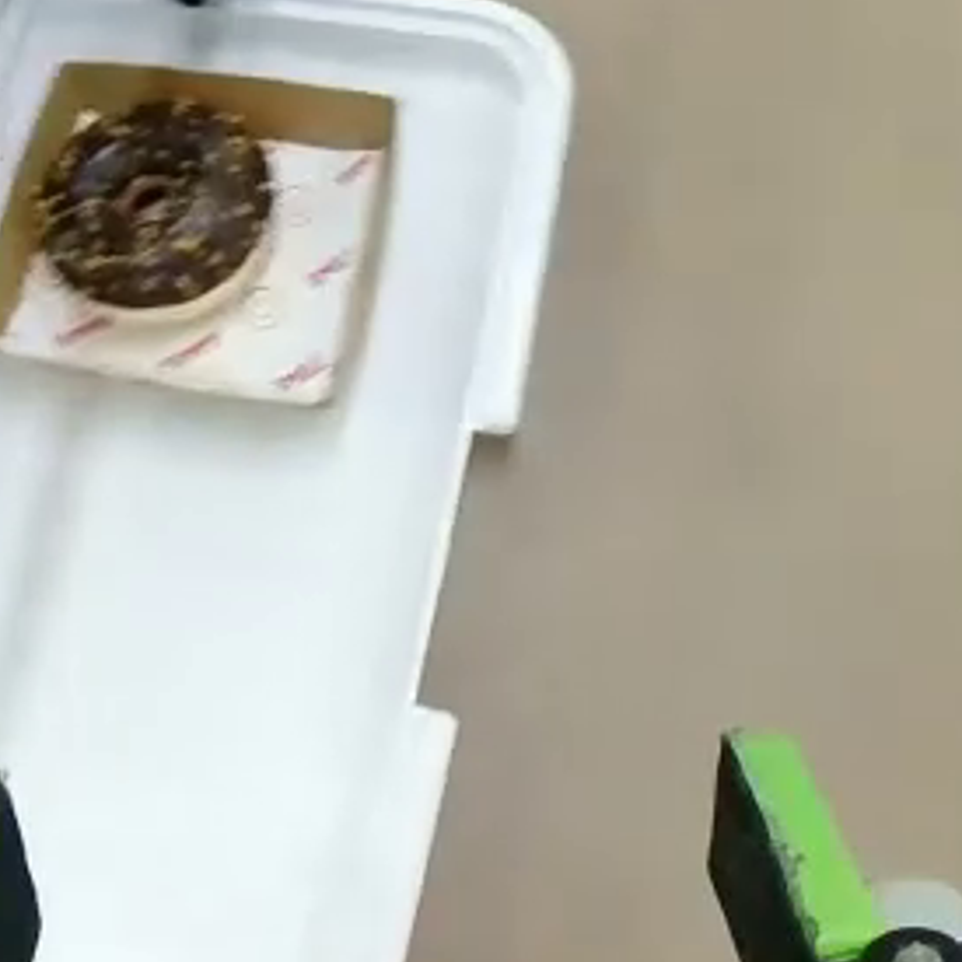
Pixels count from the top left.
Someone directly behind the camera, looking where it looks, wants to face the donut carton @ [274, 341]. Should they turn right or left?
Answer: left
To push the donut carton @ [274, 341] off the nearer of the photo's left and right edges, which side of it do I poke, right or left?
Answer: right
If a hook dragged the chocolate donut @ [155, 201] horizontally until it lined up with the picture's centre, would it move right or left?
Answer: right
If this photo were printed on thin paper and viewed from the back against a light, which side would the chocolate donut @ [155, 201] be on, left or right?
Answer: right
